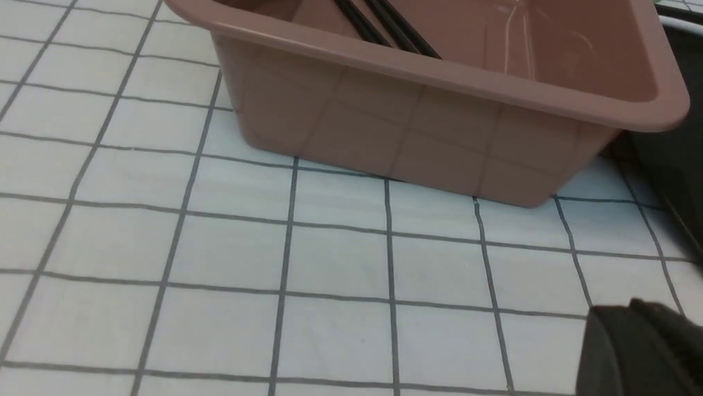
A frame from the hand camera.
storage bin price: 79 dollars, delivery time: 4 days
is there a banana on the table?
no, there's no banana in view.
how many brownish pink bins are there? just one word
one
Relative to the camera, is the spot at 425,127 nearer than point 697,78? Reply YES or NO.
YES
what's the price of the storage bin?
79 dollars
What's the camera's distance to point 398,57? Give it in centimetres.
24.3 cm
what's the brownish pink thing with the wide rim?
it's a plastic bin, open at the top.
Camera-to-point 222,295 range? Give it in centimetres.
25.9 cm
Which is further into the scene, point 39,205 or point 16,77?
point 16,77
